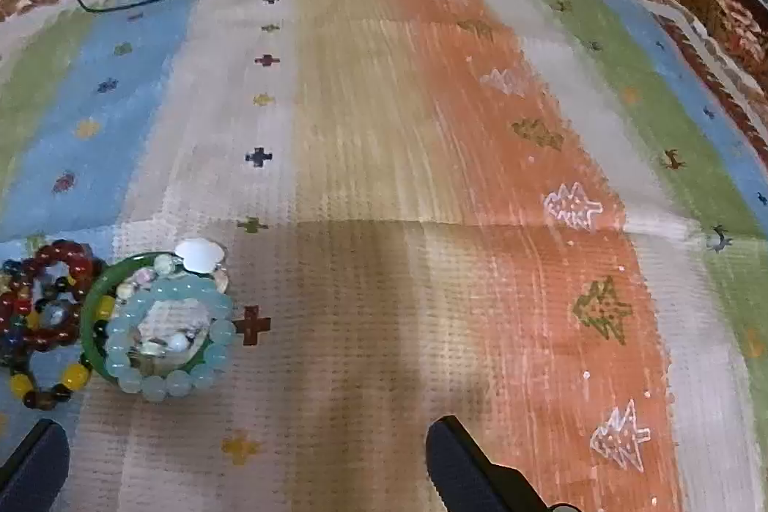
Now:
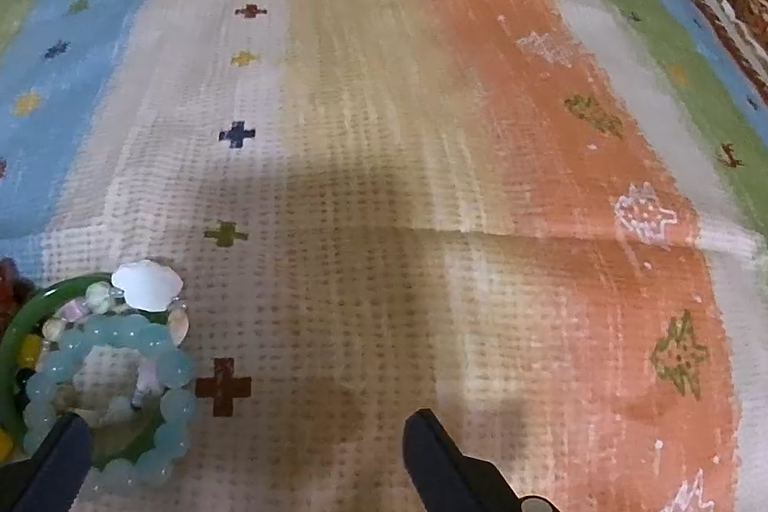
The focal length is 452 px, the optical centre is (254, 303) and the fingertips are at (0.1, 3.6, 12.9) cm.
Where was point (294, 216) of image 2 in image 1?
[300, 213]
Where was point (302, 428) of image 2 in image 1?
[306, 347]
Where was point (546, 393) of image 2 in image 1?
[484, 331]
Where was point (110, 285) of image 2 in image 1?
[173, 255]
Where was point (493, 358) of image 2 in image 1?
[440, 303]
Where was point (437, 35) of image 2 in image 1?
[415, 76]
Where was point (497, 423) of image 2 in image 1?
[445, 348]
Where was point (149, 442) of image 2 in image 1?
[200, 358]
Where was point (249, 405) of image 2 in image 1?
[269, 336]
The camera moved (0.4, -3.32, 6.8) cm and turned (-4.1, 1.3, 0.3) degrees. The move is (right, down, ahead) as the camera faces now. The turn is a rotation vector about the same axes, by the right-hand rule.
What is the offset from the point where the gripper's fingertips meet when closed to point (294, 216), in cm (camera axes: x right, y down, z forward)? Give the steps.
In image 1: (300, 213)
Lens distortion: small
With the camera's turn undone = (300, 213) rotated by (4.1, -1.3, -0.3) degrees = (290, 179)
Parallax in y = 179 - 216 = -37 px
Pixels from centre = 179 - 303 = -124 px
Depth = (focal length * move down - pixels from centre * move ahead) / parallax = (452 * (-3.32) - (-124) * 6.8) / (-37) = (-1500.64 - (-843.2)) / (-37) = -657.44 / (-37) = 17.8 cm
Right of the camera = (x - centre x) * depth / focal length = (294 - 254) * 17.8 / 452 = 1.6 cm
Down from the camera = (y - centre y) * depth / focal length = (216 - 303) * 17.8 / 452 = -3.4 cm
From the fingertips = (right, down, depth) - fingertips = (1.6, -3.4, 17.8) - (0.1, 3.6, 12.9) = (1.5, -7.0, 4.9) cm
Between the fingers? no
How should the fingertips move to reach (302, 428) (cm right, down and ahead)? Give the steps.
In image 1: (306, 347)
Lens distortion: small
With the camera's turn undone = (306, 347) rotated by (4.1, -1.3, -0.3) degrees = (296, 314)
Parallax in y = 314 - 428 = -114 px
Pixels from centre = 314 - 303 = 11 px
Depth = (focal length * move down - pixels from centre * move ahead) / parallax = (452 * (-3.32) - 11 * 6.8) / (-114) = (-1500.64 - 74.8) / (-114) = -1575.44 / (-114) = 13.8 cm
Right of the camera = (x - centre x) * depth / focal length = (302 - 254) * 13.8 / 452 = 1.5 cm
Down from the camera = (y - centre y) * depth / focal length = (428 - 303) * 13.8 / 452 = 3.8 cm
From the fingertips = (right, down, depth) - fingertips = (1.5, 3.8, 13.8) - (0.1, 3.6, 12.9) = (1.4, 0.2, 0.9) cm
Between the fingers? maybe
